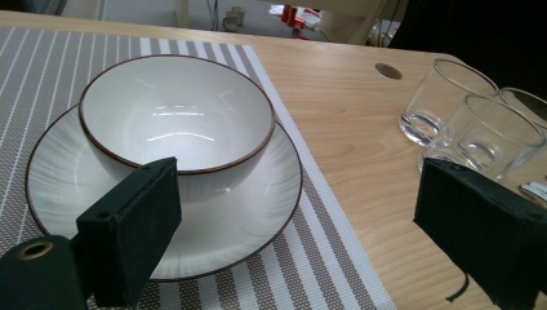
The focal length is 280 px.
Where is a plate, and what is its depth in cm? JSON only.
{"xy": [232, 222], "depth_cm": 20.7}
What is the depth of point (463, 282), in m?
0.223
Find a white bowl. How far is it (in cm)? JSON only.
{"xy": [169, 106], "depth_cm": 20.4}
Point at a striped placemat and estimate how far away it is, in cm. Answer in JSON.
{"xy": [310, 271], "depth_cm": 19.8}
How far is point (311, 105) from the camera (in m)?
0.344
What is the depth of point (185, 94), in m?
0.214
